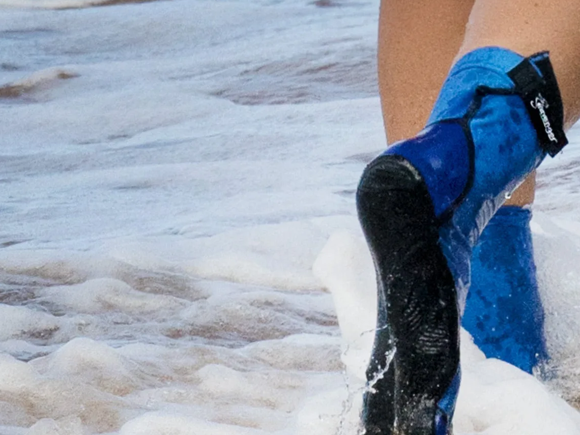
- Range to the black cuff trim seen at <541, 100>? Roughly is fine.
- Roughly 167 centimeters.
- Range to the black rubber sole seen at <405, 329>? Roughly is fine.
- Roughly 160 centimeters.
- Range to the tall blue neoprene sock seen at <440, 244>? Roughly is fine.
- Roughly 159 centimeters.
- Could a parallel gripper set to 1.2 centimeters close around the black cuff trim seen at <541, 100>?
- No.
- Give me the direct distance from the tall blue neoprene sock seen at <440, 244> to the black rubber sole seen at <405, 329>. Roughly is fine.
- It's about 6 centimeters.
